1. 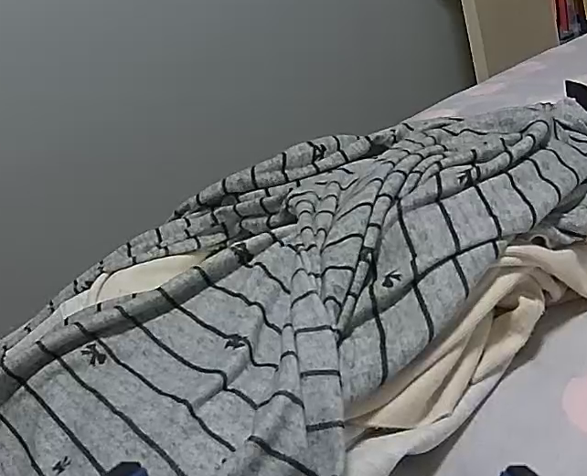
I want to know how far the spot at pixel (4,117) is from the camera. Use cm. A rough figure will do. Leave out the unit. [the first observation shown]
140

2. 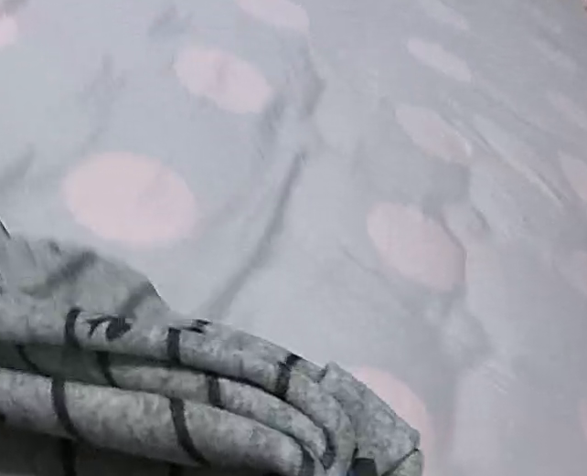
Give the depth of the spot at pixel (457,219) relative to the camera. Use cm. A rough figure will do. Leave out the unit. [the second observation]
47

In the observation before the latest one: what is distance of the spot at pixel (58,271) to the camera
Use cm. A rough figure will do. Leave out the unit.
153

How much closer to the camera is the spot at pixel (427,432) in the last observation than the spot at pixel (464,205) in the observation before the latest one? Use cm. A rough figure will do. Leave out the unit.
8

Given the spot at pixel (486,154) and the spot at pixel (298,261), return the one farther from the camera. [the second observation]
spot at pixel (486,154)

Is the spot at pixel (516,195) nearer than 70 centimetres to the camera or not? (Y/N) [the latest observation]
Y

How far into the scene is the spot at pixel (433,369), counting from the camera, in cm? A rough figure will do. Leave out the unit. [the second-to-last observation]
36

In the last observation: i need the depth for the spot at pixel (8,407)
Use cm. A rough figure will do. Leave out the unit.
15

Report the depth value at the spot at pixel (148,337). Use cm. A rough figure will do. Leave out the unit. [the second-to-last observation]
41

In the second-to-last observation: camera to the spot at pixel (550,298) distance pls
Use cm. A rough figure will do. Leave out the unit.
43

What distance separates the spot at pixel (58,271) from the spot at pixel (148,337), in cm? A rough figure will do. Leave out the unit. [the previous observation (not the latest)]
121

